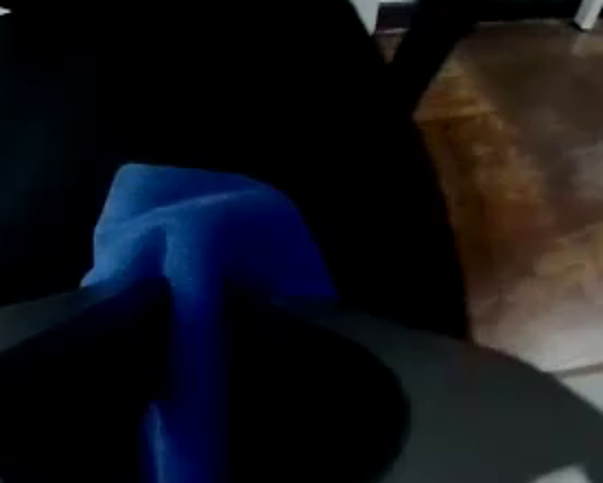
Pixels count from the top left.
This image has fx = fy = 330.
Question: Can the camera see the soft blue cloth right now?
Answer: yes

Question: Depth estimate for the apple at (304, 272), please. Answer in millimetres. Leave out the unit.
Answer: can't see any apple

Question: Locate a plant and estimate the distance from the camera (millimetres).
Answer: plant not visible

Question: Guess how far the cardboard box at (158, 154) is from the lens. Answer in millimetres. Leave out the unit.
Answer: not in frame

Question: please estimate depth for the spot at pixel (263, 269)
Answer in millimetres. Leave out the unit.
Answer: 115

